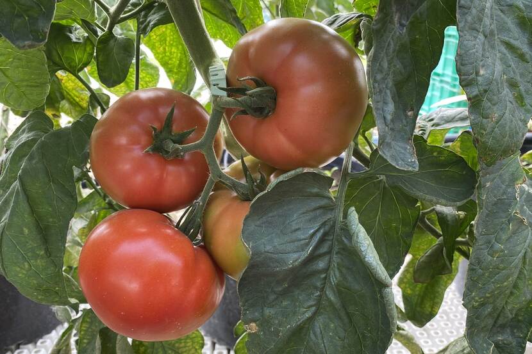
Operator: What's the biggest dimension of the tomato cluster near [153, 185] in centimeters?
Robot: 20 cm.
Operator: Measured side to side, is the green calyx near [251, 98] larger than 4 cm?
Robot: No.
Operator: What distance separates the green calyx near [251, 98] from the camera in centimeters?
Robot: 41 cm.
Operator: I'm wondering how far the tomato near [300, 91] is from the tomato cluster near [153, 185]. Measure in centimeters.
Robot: 10 cm.
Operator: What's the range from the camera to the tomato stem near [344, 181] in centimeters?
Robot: 46 cm.
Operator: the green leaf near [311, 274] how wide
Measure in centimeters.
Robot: 7 cm.
